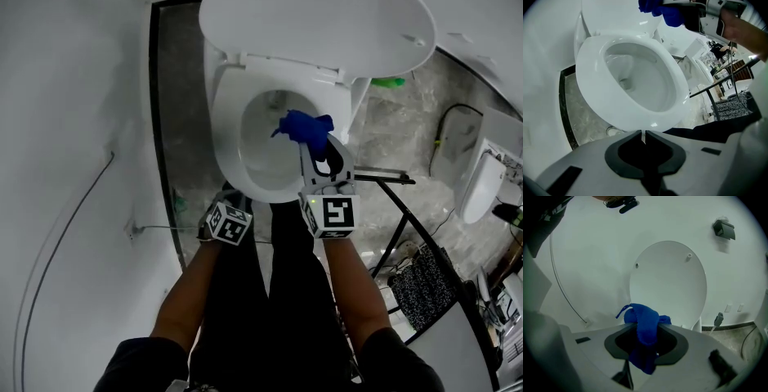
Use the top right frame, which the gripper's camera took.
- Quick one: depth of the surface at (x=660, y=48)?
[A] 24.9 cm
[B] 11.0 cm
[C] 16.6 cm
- A
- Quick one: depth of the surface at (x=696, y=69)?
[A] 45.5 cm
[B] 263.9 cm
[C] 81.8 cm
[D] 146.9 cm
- C
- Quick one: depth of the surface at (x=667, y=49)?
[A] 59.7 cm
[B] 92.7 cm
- B
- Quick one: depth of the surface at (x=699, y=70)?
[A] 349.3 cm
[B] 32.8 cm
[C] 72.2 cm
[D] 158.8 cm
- C
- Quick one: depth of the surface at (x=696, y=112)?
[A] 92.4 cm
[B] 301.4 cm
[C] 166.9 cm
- A
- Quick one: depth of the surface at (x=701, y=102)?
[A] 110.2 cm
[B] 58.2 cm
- A
